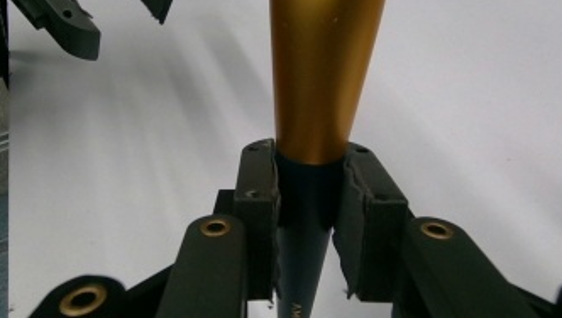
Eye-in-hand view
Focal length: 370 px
Work out how far the point at (219, 256) is from the camera's viewpoint. (in millimetres) Roughly is fine. Digits only.
Answer: 61
Work out how far the handle at (302, 276) is from the camera's viewpoint. (in millimetres) Roughly is fine. Digits only.
Answer: 99
Work out how far the point at (229, 12) is from the camera's viewpoint. (in millimetres) Roughly is fine. Digits only.
Answer: 323
Work out how far the point at (61, 105) is from the camera's viewpoint. (in millimetres) Roughly is fine. Digits only.
Answer: 267
